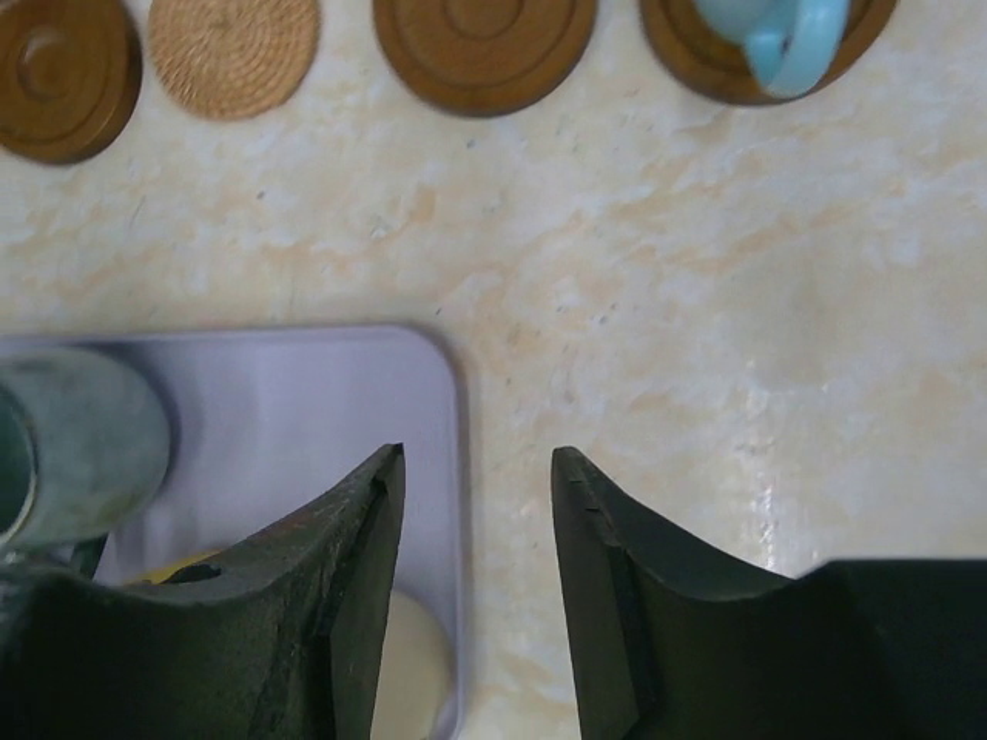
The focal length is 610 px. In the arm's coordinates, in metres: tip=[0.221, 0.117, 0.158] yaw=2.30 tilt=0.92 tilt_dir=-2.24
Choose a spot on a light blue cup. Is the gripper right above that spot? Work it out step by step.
Light blue cup: pixel (790, 39)
Going straight down, the gripper lands at: (547, 426)
Gap right in the picture ≈ 0.084 m
Gap up in the picture ≈ 0.122 m
Picture right, in the arm's axes = (cos(yaw), sin(yaw)) = (cos(2.30), sin(2.30)) = (-0.666, 0.746)
Picture up, in the arm's axes = (-sin(yaw), cos(yaw)) = (-0.746, -0.666)
Move = gap right · picture right + gap up · picture up = 0.084 · (-0.666, 0.746) + 0.122 · (-0.746, -0.666) = (-0.147, -0.019) m
Goal = tip + move = (0.221, 0.117) + (-0.147, -0.019) = (0.074, 0.098) m
Distance to move = √((-0.147)² + (-0.019)²) = 0.148 m
Lined up (within 0.02 m)? 0.148 ≥ 0.02, so no
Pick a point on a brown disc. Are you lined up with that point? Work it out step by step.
Brown disc: pixel (481, 57)
Going straight down, the gripper lands at: (547, 426)
Gap right in the picture ≈ -0.030 m
Gap up in the picture ≈ 0.175 m
Picture right, in the arm's axes = (cos(yaw), sin(yaw)) = (cos(2.30), sin(2.30)) = (-0.666, 0.746)
Picture up, in the arm's axes = (-sin(yaw), cos(yaw)) = (-0.746, -0.666)
Move = gap right · picture right + gap up · picture up = -0.030 · (-0.666, 0.746) + 0.175 · (-0.746, -0.666) = (-0.111, -0.139) m
Goal = tip + move = (0.221, 0.117) + (-0.111, -0.139) = (0.110, -0.022) m
Distance to move = √((-0.111)² + (-0.139)²) = 0.178 m
Lined up (within 0.02 m)? 0.178 ≥ 0.02, so no
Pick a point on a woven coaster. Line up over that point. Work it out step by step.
Woven coaster: pixel (232, 57)
Going straight down, the gripper lands at: (547, 426)
Gap right in the picture ≈ -0.167 m
Gap up in the picture ≈ 0.192 m
Picture right, in the arm's axes = (cos(yaw), sin(yaw)) = (cos(2.30), sin(2.30)) = (-0.666, 0.746)
Picture up, in the arm's axes = (-sin(yaw), cos(yaw)) = (-0.746, -0.666)
Move = gap right · picture right + gap up · picture up = -0.167 · (-0.666, 0.746) + 0.192 · (-0.746, -0.666) = (-0.032, -0.252) m
Goal = tip + move = (0.221, 0.117) + (-0.032, -0.252) = (0.189, -0.135) m
Distance to move = √((-0.032)² + (-0.252)²) = 0.254 m
Lined up before the move (within 0.02 m)? 0.254 ≥ 0.02, so no
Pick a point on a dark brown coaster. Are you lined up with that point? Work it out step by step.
Dark brown coaster: pixel (704, 62)
Going straight down, the gripper lands at: (547, 426)
Gap right in the picture ≈ 0.070 m
Gap up in the picture ≈ 0.163 m
Picture right, in the arm's axes = (cos(yaw), sin(yaw)) = (cos(2.30), sin(2.30)) = (-0.666, 0.746)
Picture up, in the arm's axes = (-sin(yaw), cos(yaw)) = (-0.746, -0.666)
Move = gap right · picture right + gap up · picture up = 0.070 · (-0.666, 0.746) + 0.163 · (-0.746, -0.666) = (-0.168, -0.056) m
Goal = tip + move = (0.221, 0.117) + (-0.168, -0.056) = (0.053, 0.061) m
Distance to move = √((-0.168)² + (-0.056)²) = 0.177 m
Lined up (within 0.02 m)? 0.177 ≥ 0.02, so no
